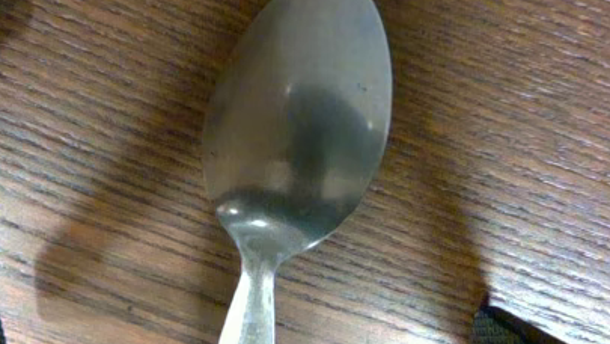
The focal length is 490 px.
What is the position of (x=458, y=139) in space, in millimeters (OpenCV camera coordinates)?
(26, -6, 89)

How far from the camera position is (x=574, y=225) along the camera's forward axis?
9.5 cm

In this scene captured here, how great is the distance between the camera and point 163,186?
0.294 feet

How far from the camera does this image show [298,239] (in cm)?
7.7

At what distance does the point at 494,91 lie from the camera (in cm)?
8.6

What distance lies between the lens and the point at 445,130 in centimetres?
8.8

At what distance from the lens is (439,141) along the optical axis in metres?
0.09

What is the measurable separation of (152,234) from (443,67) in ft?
0.20

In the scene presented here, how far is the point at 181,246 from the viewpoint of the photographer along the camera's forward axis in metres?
0.09

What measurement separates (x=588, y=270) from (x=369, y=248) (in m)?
0.04

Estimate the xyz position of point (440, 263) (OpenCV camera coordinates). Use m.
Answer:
(0.025, 0.017, 0.097)

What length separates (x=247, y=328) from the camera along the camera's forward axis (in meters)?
0.09

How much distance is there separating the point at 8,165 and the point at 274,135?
54 millimetres

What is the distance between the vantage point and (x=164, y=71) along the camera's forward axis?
0.270 ft

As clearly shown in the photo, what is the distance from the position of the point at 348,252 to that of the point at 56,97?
0.202 feet

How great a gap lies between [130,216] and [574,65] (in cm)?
8.2

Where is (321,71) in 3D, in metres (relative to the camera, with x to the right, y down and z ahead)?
(0.002, -0.015, 0.072)
